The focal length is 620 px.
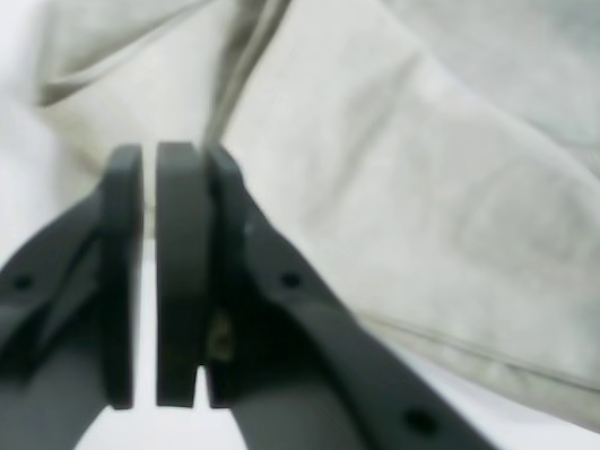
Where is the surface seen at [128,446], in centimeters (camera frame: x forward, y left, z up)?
(23.1, 6.7, -8.6)

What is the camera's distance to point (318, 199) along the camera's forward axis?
0.233 metres

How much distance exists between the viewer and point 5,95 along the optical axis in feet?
0.776

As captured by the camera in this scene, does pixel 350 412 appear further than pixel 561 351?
No

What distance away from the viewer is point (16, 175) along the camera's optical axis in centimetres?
23.5

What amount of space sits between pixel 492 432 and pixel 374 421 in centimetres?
18.3

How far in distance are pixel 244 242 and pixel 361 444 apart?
38 mm

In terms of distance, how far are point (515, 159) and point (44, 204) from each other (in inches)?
6.92

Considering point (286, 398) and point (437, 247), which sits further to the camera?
point (437, 247)

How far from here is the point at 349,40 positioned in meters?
0.222

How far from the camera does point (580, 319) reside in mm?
233

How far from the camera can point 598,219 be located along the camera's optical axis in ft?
0.761

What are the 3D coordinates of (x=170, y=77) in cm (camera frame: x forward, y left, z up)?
(21.3, 4.6, 5.2)

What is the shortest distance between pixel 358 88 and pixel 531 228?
0.077m

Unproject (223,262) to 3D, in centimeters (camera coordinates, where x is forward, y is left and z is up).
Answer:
(9.5, 1.2, -0.6)

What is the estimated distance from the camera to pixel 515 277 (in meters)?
0.234

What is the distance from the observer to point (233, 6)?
217 millimetres

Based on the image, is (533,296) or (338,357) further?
(533,296)

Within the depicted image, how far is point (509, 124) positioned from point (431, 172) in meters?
0.030

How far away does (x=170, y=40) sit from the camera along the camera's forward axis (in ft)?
0.689
